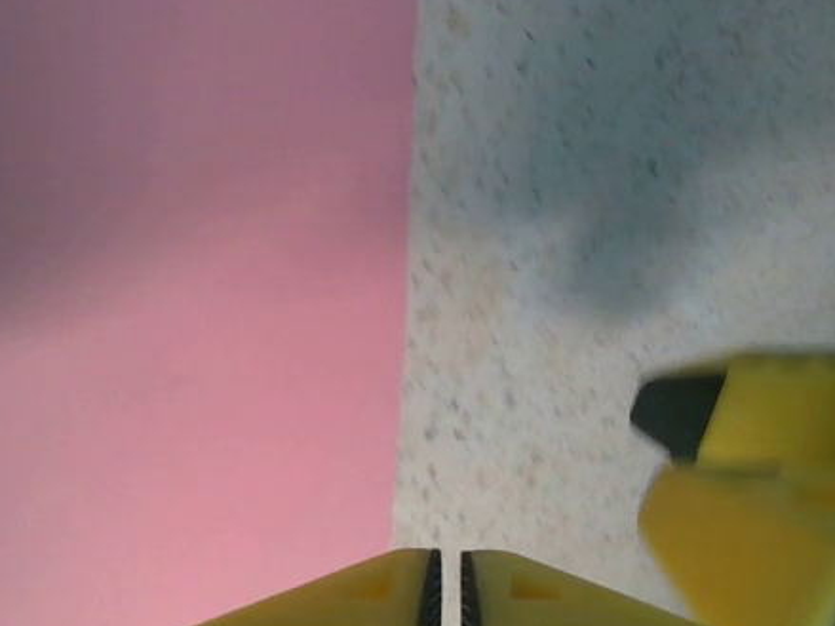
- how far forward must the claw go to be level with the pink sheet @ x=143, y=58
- Approx. 5.5 cm
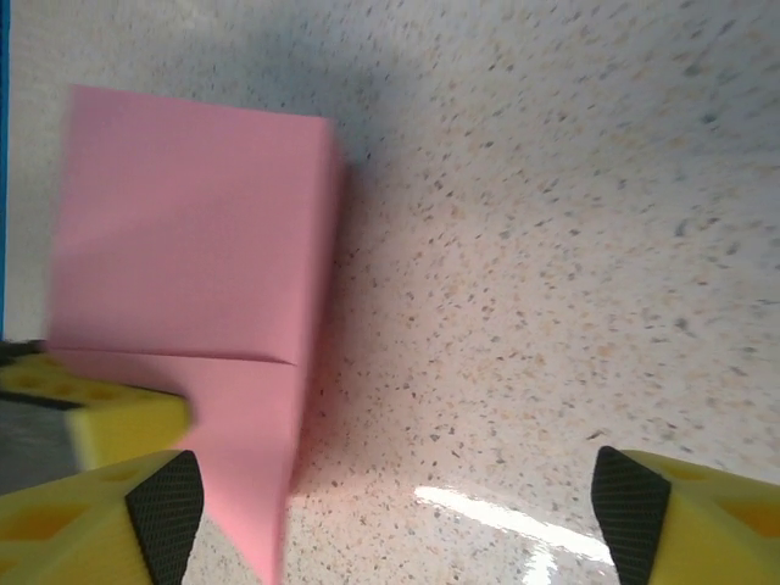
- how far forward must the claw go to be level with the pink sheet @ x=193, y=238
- Approx. 10.7 cm
